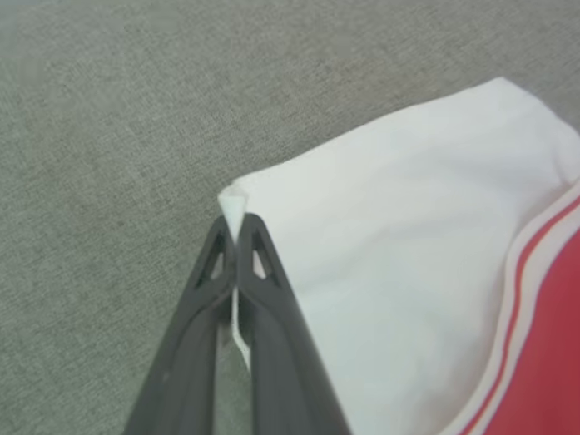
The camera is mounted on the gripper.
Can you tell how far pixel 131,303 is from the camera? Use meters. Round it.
0.14 meters
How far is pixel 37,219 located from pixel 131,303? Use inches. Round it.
2 inches
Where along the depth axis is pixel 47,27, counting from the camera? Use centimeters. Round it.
18 centimeters
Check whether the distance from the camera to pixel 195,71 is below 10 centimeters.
no
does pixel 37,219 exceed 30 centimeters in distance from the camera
no
